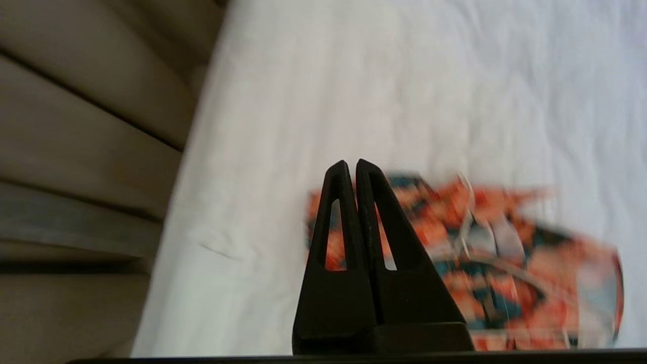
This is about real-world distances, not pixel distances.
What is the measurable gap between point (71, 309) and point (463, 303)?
865 millimetres

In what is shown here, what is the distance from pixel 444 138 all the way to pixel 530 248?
0.665 ft

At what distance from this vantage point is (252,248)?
0.503 meters

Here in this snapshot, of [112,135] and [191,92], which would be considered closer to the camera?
[112,135]

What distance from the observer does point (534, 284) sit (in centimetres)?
43.6

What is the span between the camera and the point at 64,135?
2.224ft

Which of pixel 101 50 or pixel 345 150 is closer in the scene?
pixel 345 150

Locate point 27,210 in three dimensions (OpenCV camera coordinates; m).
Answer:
(-0.585, 0.045, 0.639)

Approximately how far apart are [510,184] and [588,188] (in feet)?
0.358

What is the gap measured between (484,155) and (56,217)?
85.3 cm

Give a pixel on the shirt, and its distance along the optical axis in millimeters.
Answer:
(506,262), 431 millimeters

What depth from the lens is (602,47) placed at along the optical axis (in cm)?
53.9

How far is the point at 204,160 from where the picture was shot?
547 mm

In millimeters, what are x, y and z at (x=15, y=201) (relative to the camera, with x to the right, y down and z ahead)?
(-593, 28, 624)

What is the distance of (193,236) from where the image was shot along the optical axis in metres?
0.516

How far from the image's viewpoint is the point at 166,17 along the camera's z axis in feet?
3.353

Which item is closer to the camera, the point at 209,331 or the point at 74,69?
the point at 209,331

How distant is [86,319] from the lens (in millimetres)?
794
